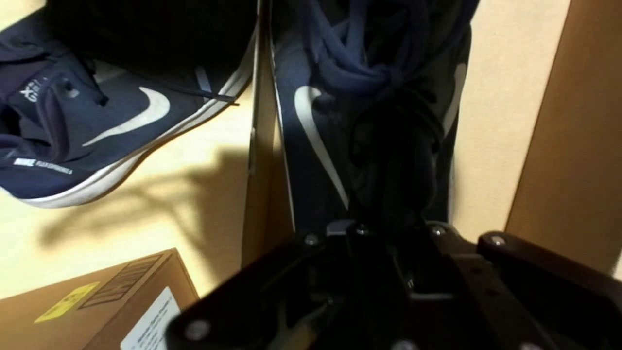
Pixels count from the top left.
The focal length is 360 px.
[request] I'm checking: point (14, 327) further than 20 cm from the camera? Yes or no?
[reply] yes
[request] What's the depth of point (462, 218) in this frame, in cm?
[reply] That's 34 cm.
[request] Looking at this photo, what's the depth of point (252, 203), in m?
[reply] 0.30 m or so.
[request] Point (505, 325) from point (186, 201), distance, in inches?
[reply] Around 12 in, point to point.
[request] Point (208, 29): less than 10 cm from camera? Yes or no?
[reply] no
